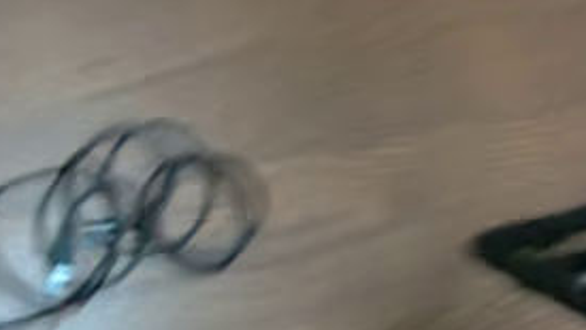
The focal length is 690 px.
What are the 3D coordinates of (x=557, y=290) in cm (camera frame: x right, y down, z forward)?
(12.6, 6.2, 36.5)

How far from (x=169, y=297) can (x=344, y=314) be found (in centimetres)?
15.5

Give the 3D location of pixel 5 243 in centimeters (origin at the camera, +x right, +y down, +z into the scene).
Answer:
(-21.7, 5.8, 49.3)

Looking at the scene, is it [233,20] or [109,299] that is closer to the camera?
[109,299]

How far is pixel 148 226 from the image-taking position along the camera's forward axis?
55.0 cm

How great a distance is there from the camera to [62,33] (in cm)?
57.5

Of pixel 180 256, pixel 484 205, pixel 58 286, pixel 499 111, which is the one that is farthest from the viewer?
pixel 499 111

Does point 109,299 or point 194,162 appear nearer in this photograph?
point 109,299

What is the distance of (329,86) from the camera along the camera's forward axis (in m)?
0.677

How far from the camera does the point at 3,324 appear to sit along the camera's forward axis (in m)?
0.473

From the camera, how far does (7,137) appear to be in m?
0.522

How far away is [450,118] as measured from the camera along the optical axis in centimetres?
72.8

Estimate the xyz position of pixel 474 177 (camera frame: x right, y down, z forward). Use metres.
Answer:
(0.168, 0.014, 0.715)

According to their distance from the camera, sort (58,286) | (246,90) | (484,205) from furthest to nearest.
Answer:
(484,205)
(246,90)
(58,286)

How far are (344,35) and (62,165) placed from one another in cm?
31.0

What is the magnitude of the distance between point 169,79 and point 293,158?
0.425 feet

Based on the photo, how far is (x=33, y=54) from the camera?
0.556 metres

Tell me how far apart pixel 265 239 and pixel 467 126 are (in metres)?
0.257

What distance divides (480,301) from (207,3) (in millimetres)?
369

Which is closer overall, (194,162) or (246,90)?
(194,162)

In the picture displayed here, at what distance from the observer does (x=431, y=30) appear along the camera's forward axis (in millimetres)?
757

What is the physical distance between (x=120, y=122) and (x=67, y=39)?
0.086 m

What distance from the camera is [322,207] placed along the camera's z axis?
0.629 meters
